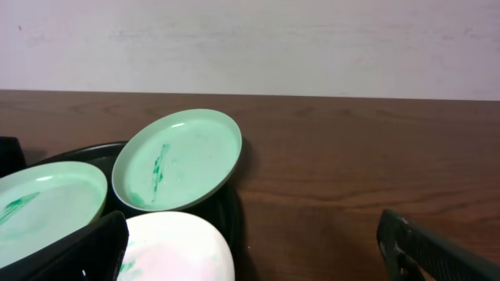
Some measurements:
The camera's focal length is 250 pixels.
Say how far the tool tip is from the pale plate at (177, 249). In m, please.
0.191 m
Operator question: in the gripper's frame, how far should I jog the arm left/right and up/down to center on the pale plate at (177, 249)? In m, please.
0.071 m to the left / 0.136 m down
